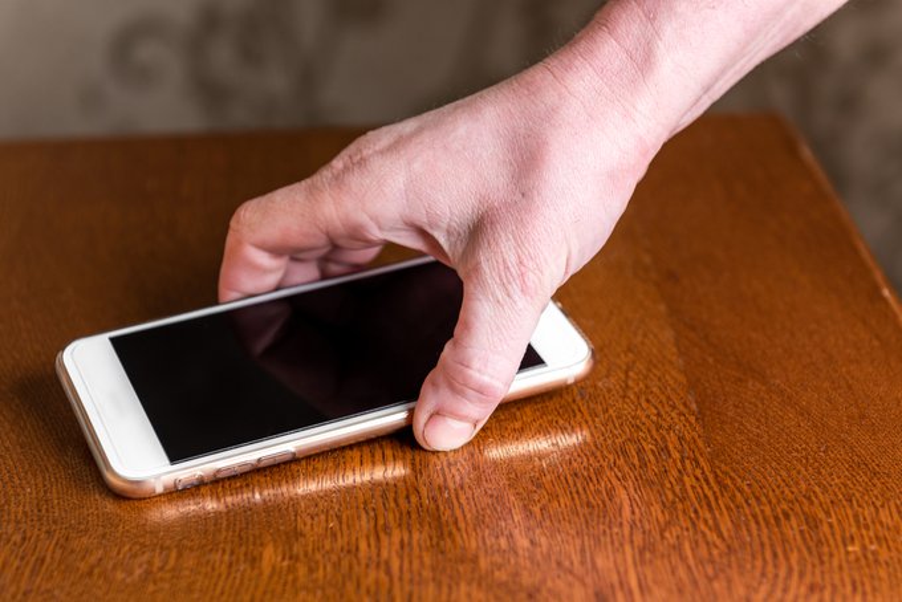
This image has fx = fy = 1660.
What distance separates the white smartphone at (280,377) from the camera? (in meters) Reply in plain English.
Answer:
Looking through the camera, the white smartphone at (280,377) is about 0.437 m away.
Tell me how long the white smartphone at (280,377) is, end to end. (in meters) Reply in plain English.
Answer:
The estimate for the length of the white smartphone at (280,377) is 0.130 m.
